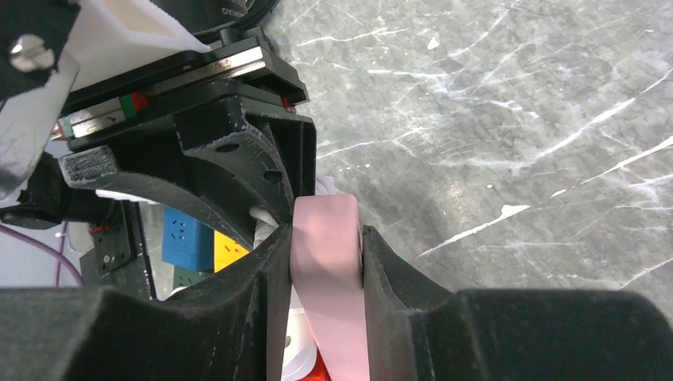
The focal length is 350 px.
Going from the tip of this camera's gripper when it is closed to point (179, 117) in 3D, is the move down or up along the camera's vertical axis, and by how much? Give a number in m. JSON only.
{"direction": "up", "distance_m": 0.040}

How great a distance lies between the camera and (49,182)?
1.284ft

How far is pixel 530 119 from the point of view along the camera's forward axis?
0.292 meters

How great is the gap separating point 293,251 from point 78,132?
8.1 centimetres

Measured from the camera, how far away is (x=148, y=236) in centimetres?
46.4

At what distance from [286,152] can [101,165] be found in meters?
0.077

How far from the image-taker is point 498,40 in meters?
0.315

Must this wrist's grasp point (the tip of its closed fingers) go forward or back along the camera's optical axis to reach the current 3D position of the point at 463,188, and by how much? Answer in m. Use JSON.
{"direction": "forward", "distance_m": 0.157}

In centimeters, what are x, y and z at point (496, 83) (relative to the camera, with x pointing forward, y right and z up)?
(30.9, 13.9, 9.5)

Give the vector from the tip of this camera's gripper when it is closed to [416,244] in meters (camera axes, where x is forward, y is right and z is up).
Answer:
(0.166, 0.073, -0.033)

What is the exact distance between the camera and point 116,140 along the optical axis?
4.38 inches

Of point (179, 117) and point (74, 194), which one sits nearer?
point (179, 117)

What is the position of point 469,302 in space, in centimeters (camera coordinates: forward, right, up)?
(3.3, 1.2, -1.1)

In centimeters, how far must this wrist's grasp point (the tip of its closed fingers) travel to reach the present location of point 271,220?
4.5

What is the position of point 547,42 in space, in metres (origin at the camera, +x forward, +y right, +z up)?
(0.297, 0.178, 0.127)

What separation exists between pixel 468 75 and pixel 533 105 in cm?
6.4

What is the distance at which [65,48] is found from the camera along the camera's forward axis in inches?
3.11

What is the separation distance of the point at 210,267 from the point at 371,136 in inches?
8.03

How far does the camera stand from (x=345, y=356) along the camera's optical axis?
0.174 m

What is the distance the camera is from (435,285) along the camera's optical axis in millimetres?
82

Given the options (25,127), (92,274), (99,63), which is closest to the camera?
(25,127)

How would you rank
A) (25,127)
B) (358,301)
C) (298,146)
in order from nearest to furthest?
(25,127) → (358,301) → (298,146)

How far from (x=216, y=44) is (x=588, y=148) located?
11.18 inches

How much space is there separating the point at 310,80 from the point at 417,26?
129mm

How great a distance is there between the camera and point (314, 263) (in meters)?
0.130

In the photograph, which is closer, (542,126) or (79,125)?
(79,125)

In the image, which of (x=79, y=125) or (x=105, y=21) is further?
(x=79, y=125)
